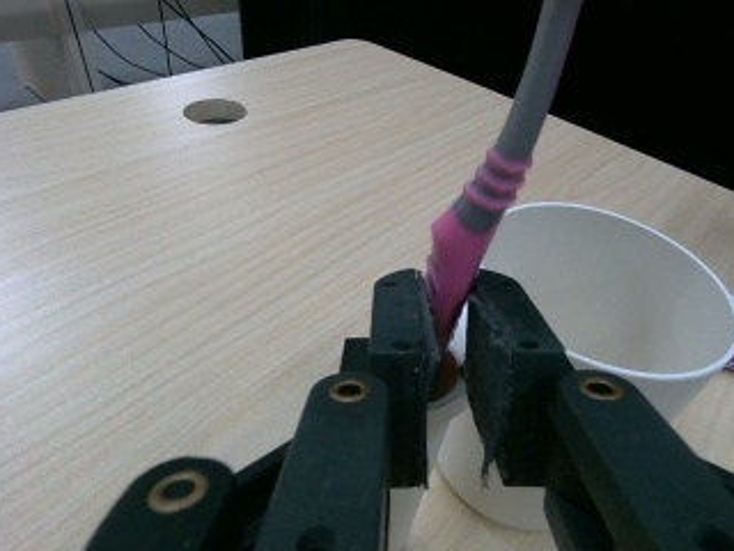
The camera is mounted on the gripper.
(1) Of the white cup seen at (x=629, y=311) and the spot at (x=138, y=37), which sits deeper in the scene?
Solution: the spot at (x=138, y=37)
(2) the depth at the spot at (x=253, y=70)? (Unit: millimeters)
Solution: approx. 488 mm
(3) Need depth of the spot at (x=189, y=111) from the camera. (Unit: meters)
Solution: approx. 0.412 m
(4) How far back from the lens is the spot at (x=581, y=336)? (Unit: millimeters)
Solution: approx. 189 mm
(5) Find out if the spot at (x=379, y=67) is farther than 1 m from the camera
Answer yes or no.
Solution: no
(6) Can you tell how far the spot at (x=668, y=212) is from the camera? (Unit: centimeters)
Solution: approx. 35.8 cm
